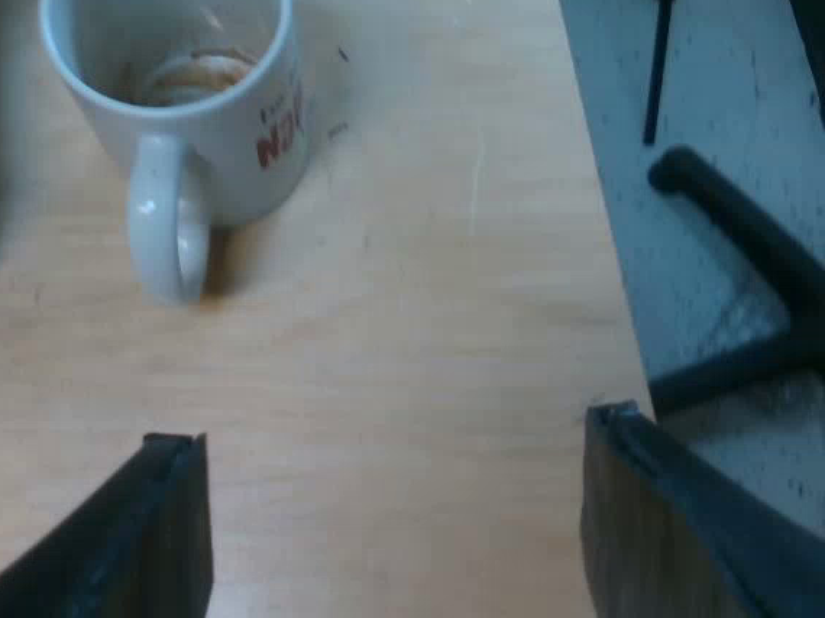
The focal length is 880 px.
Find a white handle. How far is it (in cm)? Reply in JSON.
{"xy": [167, 204], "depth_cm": 28.6}
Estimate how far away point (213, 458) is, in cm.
33.9
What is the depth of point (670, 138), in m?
1.110
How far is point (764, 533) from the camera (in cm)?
8.6
